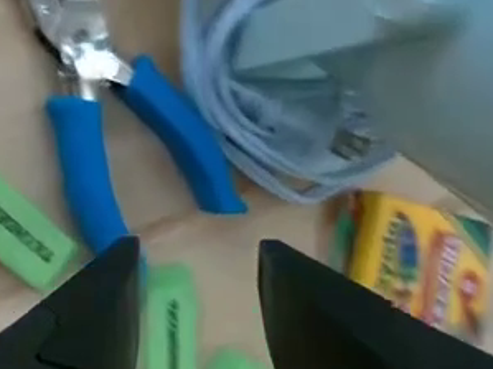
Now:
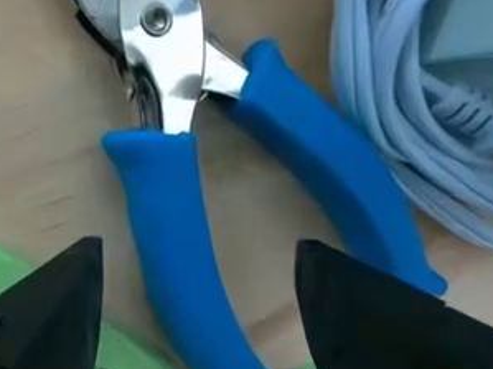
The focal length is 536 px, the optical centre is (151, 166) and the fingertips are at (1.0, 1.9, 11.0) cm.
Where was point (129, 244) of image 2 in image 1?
[57, 167]
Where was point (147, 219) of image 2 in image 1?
[70, 152]
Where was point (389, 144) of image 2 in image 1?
[214, 121]
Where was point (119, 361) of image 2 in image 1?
[48, 238]
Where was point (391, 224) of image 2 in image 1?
[217, 175]
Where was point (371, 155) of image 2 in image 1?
[203, 127]
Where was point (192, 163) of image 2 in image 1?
[98, 120]
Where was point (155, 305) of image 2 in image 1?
[71, 204]
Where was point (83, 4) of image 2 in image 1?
[40, 23]
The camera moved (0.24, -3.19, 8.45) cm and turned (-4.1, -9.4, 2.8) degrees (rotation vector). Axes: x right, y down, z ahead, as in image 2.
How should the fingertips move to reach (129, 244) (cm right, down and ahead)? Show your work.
Same point in image 1: (57, 167)
Lens distortion: small
With the camera's turn undone = (57, 167) rotated by (4.1, 9.4, -2.8) degrees = (145, 131)
Shift in y = 131 - 244 = -113 px
Pixels from centre = 131 - 166 = -35 px
Depth = (focal length × move down - pixels from centre × move ahead) / shift = (536 × (-3.19) - (-35) × 8.45) / (-113) = (-1709.84 - (-295.75)) / (-113) = -1414.09 / (-113) = 12.5 cm
Right of the camera = (x - centre x) × depth / focal length = (129 - 151) × 12.5 / 536 = -0.5 cm
Down from the camera = (y - centre y) × depth / focal length = (244 - 166) × 12.5 / 536 = 1.8 cm
Offset = (right, down, depth) - fingertips = (-0.5, 1.8, 12.5) - (1.0, 1.9, 11.0) = (-1.5, -0.1, 1.5) cm
Between the fingers? maybe
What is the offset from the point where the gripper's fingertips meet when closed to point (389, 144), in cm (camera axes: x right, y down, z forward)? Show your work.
Same point in image 1: (214, 121)
Lens distortion: small
With the camera's turn undone = (214, 121) rotated by (4.1, 9.4, -2.8) degrees = (303, 74)
Shift in x = 303 - 389 = -86 px
Pixels from centre = 303 - 151 = 152 px
Depth = (focal length × move right - pixels from centre × move ahead) / shift = (536 × 0.24 - 152 × 8.45) / (-86) = (128.64 - 1284.4) / (-86) = -1155.76 / (-86) = 13.4 cm
Right of the camera = (x - centre x) × depth / focal length = (389 - 151) × 13.4 / 536 = 6.0 cm
Down from the camera = (y - centre y) × depth / focal length = (144 - 166) × 13.4 / 536 = -0.6 cm
Offset = (right, down, depth) - fingertips = (6.0, -0.6, 13.4) - (1.0, 1.9, 11.0) = (5.0, -2.5, 2.4) cm
Between the fingers? no
